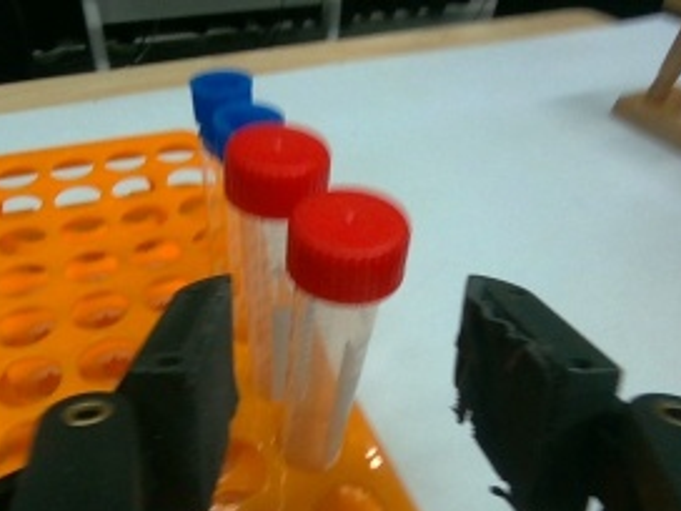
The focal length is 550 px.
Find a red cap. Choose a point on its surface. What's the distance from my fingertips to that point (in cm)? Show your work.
Where the fingertips would meet: pixel (344, 337), depth ≈ 11.4 cm
Red cap: pixel (346, 231), depth ≈ 8.9 cm
Forward = object depth − fingertip depth = 8.9 − 11.4 = -2.5 cm
Right of the fingertips ≈ -0.2 cm
Down from the fingertips ≈ -1.9 cm
Straight-line distance = √(forward² + right² + down²) = √((-2.5)² + (-0.2)² + (-1.9)²) = 3.1 cm
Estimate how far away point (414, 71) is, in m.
0.448
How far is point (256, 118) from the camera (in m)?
0.128
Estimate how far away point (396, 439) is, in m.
0.201
